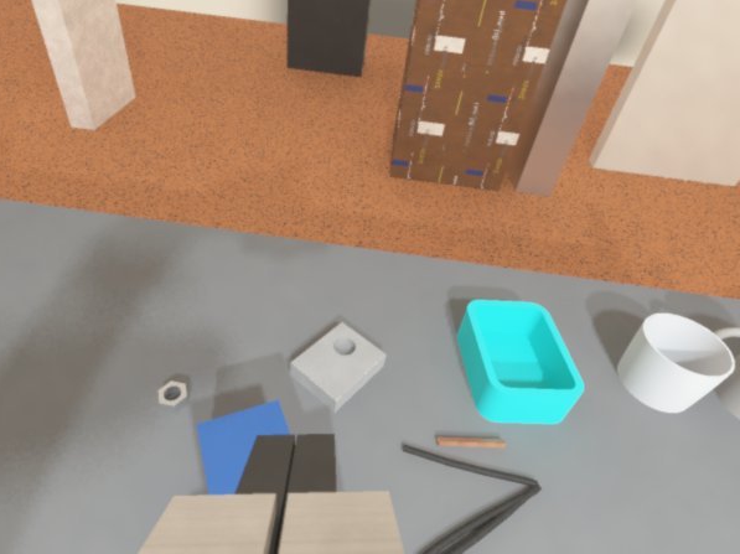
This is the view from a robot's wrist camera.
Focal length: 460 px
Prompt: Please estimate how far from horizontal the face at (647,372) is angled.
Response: 86°

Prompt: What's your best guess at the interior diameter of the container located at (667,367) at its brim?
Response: 0.08 meters

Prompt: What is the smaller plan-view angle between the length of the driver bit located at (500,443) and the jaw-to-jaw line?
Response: 1°

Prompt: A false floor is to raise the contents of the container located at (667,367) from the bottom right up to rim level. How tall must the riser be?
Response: 0.07 meters

